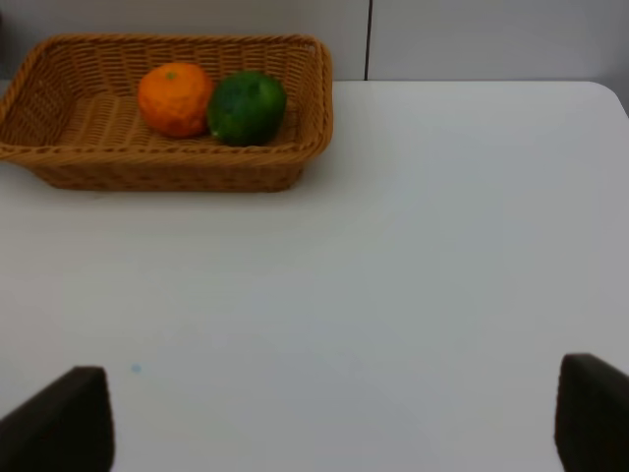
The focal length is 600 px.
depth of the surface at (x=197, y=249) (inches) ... 20
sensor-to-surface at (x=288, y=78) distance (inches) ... 25
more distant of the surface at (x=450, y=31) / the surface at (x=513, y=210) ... surface at (x=450, y=31)
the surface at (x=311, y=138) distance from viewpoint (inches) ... 20
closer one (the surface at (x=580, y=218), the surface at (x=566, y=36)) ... surface at (x=580, y=218)
